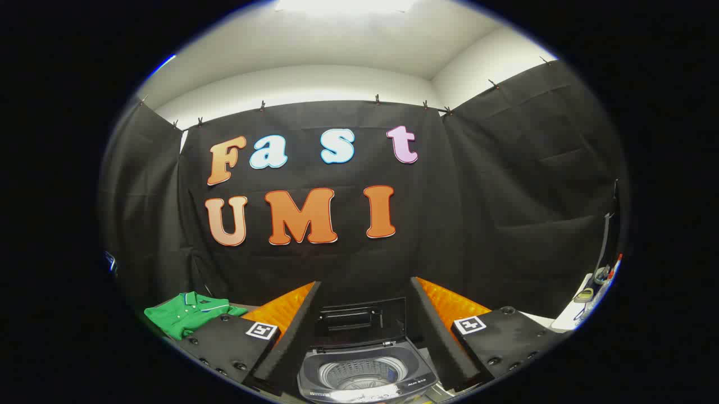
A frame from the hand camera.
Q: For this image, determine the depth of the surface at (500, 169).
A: 0.850 meters.
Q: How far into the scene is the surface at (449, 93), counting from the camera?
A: 1.373 meters.
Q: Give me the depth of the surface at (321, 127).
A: 1.025 meters.
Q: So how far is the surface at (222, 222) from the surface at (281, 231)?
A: 0.430 meters.
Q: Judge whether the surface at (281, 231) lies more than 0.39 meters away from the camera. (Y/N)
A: Y.
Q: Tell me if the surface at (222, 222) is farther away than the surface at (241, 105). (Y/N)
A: N.
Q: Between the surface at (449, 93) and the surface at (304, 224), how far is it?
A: 1.938 meters.
